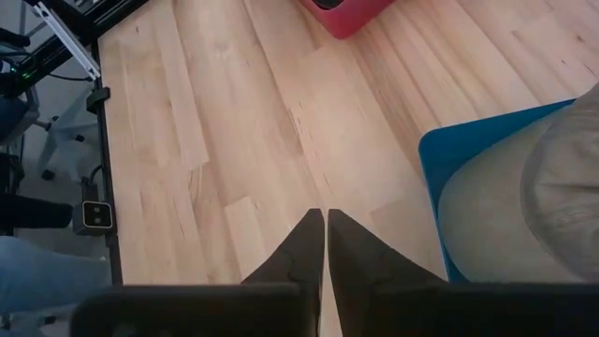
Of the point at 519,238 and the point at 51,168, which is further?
the point at 51,168

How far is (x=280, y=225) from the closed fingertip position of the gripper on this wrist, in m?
0.287

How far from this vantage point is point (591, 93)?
0.222 m

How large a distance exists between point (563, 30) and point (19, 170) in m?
2.823

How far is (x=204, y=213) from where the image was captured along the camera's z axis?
43.7cm

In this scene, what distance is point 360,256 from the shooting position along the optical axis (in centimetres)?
7.0

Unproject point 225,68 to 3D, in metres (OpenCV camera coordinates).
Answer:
(-0.118, -0.167, 0.497)

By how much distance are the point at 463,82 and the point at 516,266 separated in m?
0.208

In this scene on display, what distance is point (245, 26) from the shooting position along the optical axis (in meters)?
0.505

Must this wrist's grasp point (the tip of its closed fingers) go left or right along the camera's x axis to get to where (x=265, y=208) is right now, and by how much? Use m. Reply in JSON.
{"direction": "left", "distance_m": 0.052}

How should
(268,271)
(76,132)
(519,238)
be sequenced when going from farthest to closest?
1. (76,132)
2. (519,238)
3. (268,271)

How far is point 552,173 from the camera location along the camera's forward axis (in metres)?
0.224

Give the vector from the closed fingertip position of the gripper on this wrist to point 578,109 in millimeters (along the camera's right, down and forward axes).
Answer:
(200, -65, 115)

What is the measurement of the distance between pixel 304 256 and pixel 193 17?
611 mm

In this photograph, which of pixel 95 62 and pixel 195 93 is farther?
pixel 95 62

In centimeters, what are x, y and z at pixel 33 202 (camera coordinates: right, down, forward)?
(-139.6, 16.7, 159.3)

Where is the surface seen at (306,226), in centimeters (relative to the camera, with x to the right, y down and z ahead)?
(0.3, 1.6, 8.8)

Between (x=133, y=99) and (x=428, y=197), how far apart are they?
529 millimetres

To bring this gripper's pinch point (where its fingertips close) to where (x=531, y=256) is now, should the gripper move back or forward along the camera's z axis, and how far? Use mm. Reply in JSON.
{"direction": "forward", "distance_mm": 137}

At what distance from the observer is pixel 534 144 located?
25.4 centimetres

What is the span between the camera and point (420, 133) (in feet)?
1.166

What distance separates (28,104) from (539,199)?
197.9 centimetres

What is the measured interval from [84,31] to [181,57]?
0.280 m

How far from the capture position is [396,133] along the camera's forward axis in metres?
0.366

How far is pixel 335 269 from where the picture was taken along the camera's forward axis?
91mm

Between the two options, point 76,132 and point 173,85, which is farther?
point 76,132

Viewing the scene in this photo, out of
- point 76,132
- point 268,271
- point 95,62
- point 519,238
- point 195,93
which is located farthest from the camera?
point 76,132
